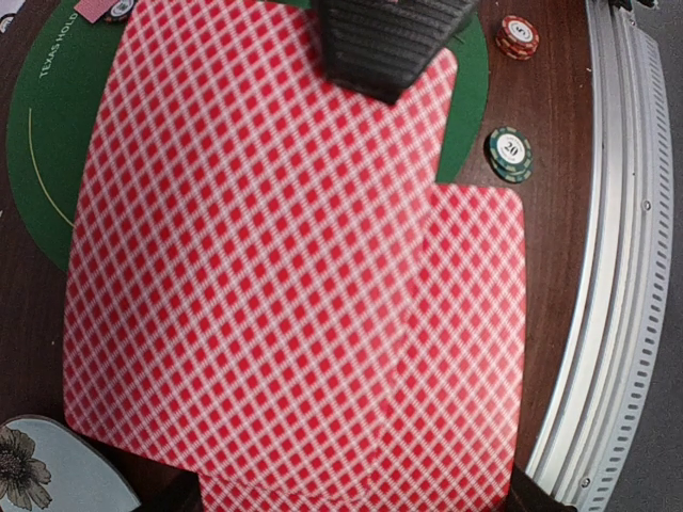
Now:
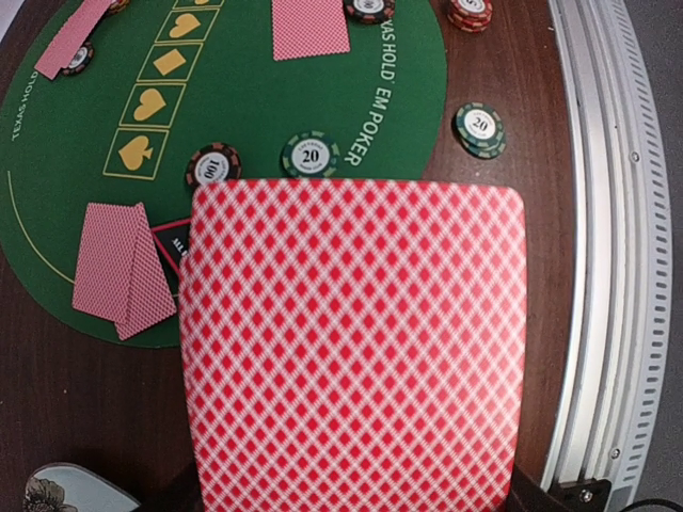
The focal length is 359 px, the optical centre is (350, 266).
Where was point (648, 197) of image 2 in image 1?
[652, 246]
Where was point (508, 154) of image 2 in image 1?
[532, 181]
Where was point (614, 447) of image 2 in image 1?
[585, 476]
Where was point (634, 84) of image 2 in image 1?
[656, 137]
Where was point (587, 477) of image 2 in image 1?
[556, 501]
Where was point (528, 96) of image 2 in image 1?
[558, 130]
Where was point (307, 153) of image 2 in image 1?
hidden
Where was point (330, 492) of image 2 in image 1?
moved
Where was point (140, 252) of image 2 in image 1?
hidden
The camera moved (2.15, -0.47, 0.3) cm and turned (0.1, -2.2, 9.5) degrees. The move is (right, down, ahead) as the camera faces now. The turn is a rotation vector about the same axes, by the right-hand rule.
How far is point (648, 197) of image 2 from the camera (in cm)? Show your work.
Match in image 1: (652, 246)
Lens distortion: too large to triangulate
Estimated depth: about 25.5 cm
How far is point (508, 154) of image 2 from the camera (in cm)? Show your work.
Match in image 1: (532, 181)
Lens distortion: too large to triangulate
Estimated depth: about 25.8 cm
